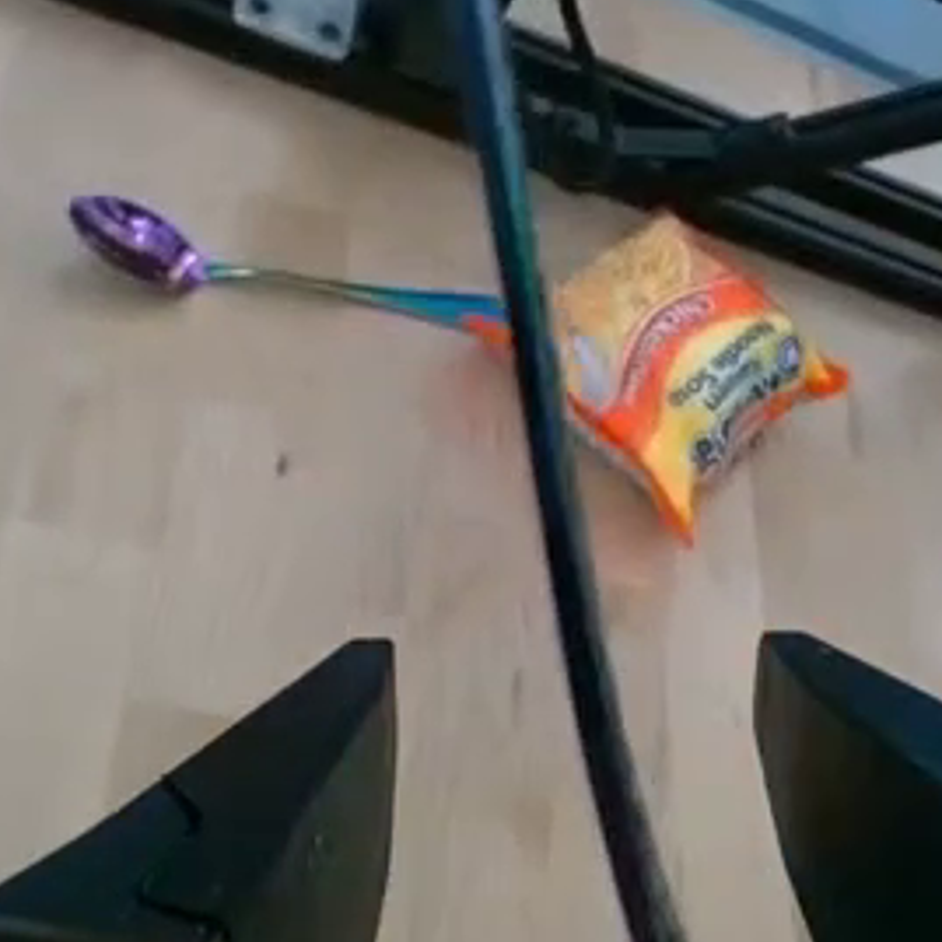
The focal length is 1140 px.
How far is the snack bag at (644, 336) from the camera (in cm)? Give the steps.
Physical size ≈ 9.6 cm
Edge pixels: (582, 274), (751, 442)
Size in pixels = √((751 - 582)² + (442 - 274)²) = 238 px
Distance = focal length · physical size / size in pixels = 1140 · 9.6 / 238 = 46.0 cm
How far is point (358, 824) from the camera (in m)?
0.086
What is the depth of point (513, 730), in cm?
38.2
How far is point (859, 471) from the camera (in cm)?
51.7
